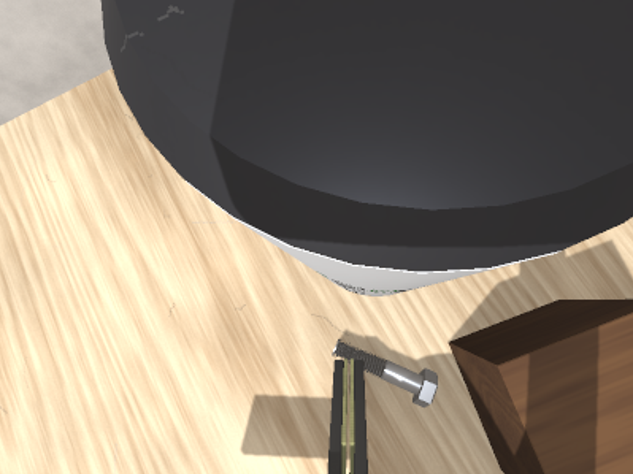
Which one is more in the foreground, the bolt near (x=394, y=373) or the can near (x=430, y=84)?
[A] the bolt [B] the can
B

Which lies at a shorter distance from the camera: the cube near (x=609, y=422) or the surface at (x=251, y=251)?
[A] the surface at (x=251, y=251) [B] the cube near (x=609, y=422)
B

What's the depth to the surface at (x=373, y=305)?
[A] 0.138 m [B] 0.071 m
A

Please report how much more distance separates the camera from the surface at (x=54, y=439) than from the surface at (x=603, y=297).
[A] 0.024 m [B] 0.012 m
A

